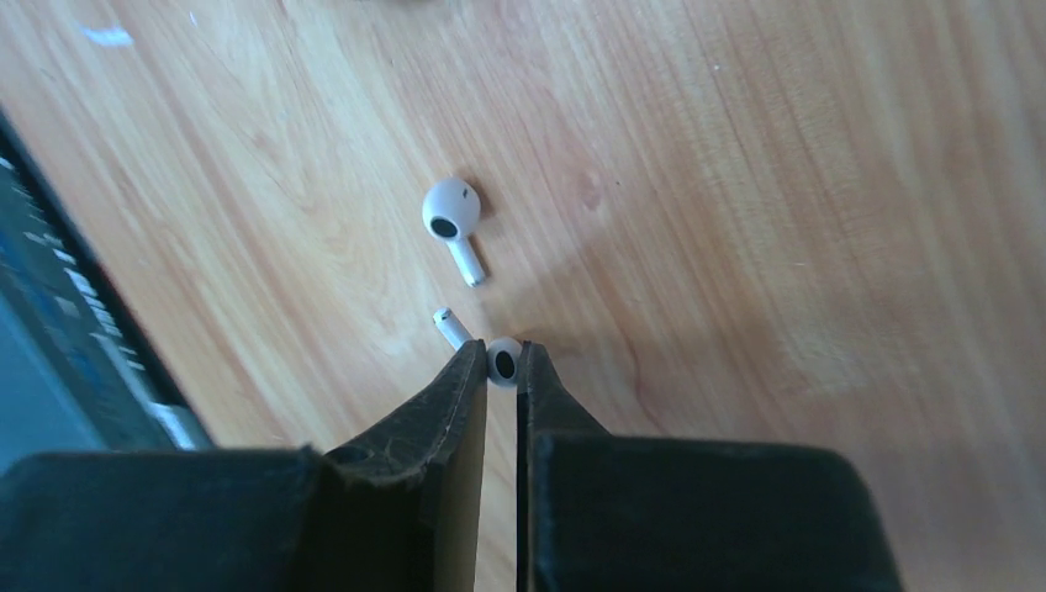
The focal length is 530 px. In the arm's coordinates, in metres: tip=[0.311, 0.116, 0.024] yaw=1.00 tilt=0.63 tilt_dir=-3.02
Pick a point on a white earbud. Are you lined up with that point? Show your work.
White earbud: at (452, 197)
Going straight down, the gripper lands at: (517, 337)
Gap right in the image ≈ -0.013 m
Gap up in the image ≈ 0.044 m
Image right, in the arm's axes = (cos(yaw), sin(yaw)) = (cos(1.00), sin(1.00)) = (0.540, 0.841)
Image up, in the arm's axes = (-sin(yaw), cos(yaw)) = (-0.841, 0.540)
Move = gap right × image right + gap up × image up = -0.013 × (0.540, 0.841) + 0.044 × (-0.841, 0.540) = (-0.044, 0.013) m
Goal = tip + move = (0.311, 0.116) + (-0.044, 0.013) = (0.267, 0.129) m
Distance to move = √((-0.044)² + 0.013²) = 0.046 m
Lined up (within 0.02 m)? 0.046 ≥ 0.02, so no
